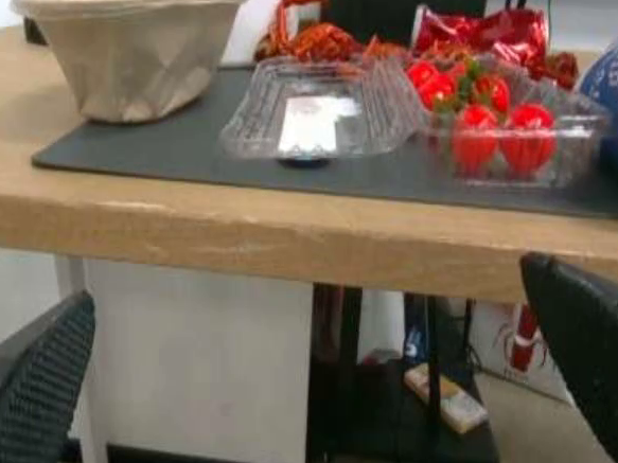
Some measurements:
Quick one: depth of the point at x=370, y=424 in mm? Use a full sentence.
The camera is separated from the point at x=370, y=424 by 1171 millimetres.

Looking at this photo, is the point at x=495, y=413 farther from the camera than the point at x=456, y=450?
yes

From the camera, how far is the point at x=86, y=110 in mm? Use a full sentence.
Relative to the camera, the point at x=86, y=110 sits at a depth of 327 millimetres.

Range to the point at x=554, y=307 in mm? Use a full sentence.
The point at x=554, y=307 sits 109 millimetres from the camera.

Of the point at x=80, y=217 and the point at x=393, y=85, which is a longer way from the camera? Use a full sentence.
Looking at the point at x=80, y=217 and the point at x=393, y=85, the one further back is the point at x=393, y=85.

